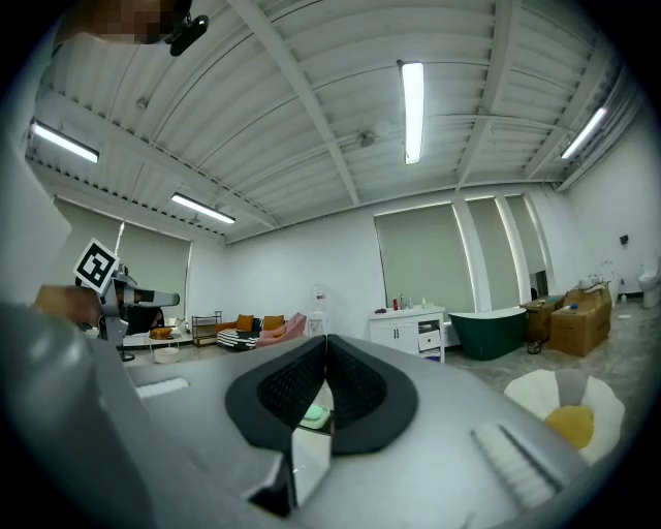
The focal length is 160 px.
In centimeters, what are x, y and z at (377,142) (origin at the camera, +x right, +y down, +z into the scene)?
(66.2, -149.5, 166.9)

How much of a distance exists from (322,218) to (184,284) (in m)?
3.674

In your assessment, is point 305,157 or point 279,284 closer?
point 305,157

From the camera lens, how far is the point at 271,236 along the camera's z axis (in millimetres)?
3644

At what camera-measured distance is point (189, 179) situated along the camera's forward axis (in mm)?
1660

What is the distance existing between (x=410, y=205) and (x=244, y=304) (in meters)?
4.265

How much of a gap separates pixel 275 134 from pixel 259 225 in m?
2.454

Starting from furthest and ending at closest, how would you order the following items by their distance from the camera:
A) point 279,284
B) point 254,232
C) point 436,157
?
point 254,232, point 279,284, point 436,157

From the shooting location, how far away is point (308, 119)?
134.2 cm

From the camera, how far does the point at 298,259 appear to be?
322.6 centimetres

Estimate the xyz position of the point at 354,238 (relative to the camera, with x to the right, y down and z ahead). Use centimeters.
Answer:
(55.1, -40.1, 290.4)

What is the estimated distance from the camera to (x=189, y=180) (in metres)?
1.667

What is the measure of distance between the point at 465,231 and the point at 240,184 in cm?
383.3

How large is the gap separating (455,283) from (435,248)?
699 mm

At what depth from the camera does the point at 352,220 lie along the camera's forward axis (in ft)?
9.820

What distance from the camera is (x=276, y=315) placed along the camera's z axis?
314.0 cm

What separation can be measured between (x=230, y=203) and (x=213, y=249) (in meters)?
2.115

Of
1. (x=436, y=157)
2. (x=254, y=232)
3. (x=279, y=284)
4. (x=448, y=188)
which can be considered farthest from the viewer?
(x=254, y=232)

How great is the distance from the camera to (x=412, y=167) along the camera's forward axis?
6.870 feet

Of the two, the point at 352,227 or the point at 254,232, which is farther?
the point at 254,232

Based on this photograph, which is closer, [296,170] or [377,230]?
[296,170]

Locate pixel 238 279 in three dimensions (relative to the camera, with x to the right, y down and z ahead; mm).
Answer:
(-2267, 523, 3744)

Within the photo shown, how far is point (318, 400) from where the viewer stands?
1.302 metres
